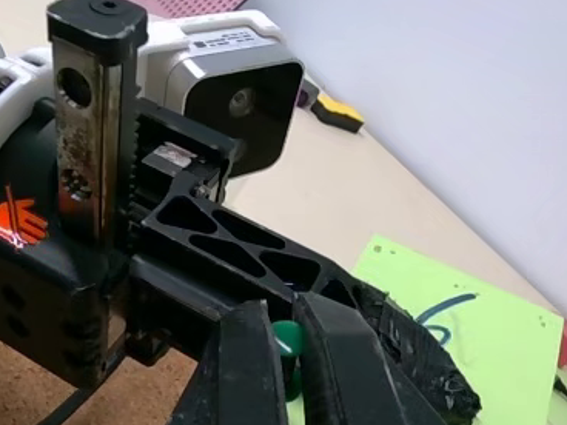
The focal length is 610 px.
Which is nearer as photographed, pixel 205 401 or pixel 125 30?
pixel 205 401

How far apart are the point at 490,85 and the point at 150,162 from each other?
0.644 meters

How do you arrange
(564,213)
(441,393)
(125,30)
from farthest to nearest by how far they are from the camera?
1. (564,213)
2. (441,393)
3. (125,30)

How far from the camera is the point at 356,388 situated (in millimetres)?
71

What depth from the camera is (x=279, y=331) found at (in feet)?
0.302

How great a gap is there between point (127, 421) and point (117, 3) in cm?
18.1

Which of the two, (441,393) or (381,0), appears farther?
(381,0)

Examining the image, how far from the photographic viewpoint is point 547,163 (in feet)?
2.193

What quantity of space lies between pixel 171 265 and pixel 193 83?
0.054 metres

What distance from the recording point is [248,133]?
7.21 inches

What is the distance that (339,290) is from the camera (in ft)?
0.428

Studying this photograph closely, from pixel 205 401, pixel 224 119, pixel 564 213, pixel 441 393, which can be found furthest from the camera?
pixel 564 213

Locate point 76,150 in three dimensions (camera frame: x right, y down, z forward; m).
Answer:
(-0.038, -0.012, 0.109)

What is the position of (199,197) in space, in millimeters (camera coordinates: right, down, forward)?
(-19, -3, 138)

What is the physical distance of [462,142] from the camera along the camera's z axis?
0.728 meters

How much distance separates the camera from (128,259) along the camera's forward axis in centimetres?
12.6

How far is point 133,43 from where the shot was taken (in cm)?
10.1

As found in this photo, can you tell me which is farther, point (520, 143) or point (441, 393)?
point (520, 143)

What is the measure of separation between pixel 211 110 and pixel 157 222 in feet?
0.166

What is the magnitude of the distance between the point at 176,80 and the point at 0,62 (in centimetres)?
4.7

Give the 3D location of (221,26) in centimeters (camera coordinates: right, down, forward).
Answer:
(-1.9, -5.5, 18.0)

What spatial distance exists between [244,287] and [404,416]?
0.059 meters

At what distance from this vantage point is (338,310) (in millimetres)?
93
